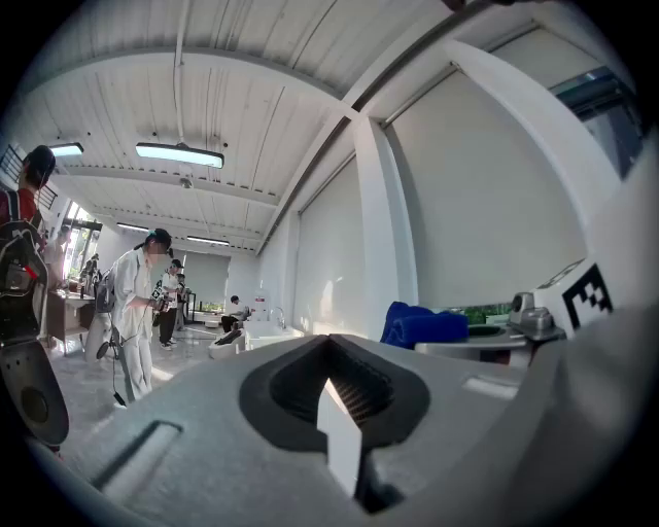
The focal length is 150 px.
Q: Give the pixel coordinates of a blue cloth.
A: (424, 325)
